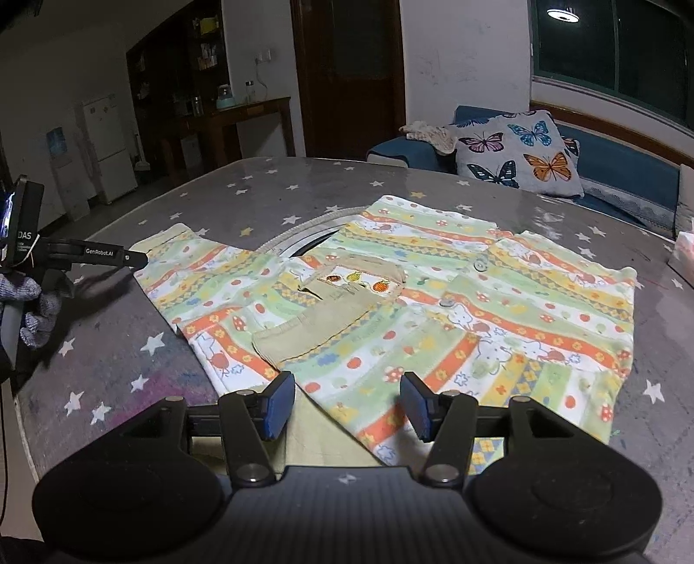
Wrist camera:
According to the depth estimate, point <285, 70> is 77.9 inches from the camera.
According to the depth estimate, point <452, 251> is 12.7 inches from the camera.
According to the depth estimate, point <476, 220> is 14.6 inches from the camera.
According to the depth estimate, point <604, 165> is 45.9 inches from the camera.
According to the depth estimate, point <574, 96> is 56.5 inches from the camera.
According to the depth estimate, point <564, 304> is 9.4 inches from the camera.
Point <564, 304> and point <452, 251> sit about 5.1 inches from each other.
